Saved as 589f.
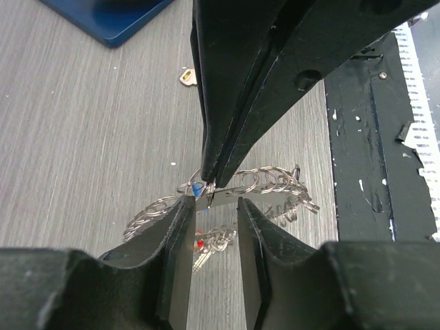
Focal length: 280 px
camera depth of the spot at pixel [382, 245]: 3.5 cm
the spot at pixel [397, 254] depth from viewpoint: 3.4 cm
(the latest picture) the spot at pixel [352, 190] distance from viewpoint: 31.8 cm
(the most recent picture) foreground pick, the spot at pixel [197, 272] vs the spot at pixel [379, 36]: the spot at pixel [379, 36]
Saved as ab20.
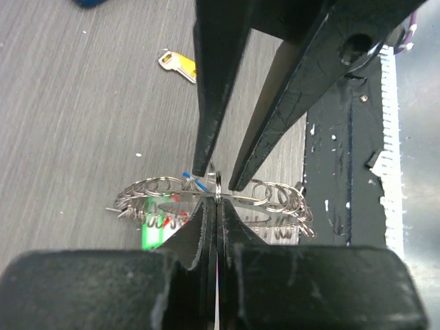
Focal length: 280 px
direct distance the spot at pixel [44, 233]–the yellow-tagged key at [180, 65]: 23.6 cm
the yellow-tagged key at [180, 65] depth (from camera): 34.4 cm
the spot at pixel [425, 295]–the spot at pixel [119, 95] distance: 41.5 cm
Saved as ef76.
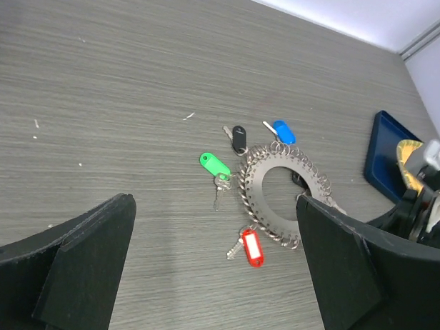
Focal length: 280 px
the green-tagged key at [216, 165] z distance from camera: 38.3 cm
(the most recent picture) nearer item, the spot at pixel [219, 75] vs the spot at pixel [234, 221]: the spot at pixel [234, 221]
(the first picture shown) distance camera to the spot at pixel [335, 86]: 36.8 cm
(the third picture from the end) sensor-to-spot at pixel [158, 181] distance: 33.2 cm
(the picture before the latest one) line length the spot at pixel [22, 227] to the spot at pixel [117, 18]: 26.6 cm
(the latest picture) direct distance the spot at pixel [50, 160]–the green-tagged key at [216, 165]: 19.6 cm
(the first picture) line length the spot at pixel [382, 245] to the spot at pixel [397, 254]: 0.2 cm
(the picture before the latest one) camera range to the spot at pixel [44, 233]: 27.2 cm
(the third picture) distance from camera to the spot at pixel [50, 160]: 30.2 cm
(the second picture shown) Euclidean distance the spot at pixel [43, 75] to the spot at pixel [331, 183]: 35.5 cm
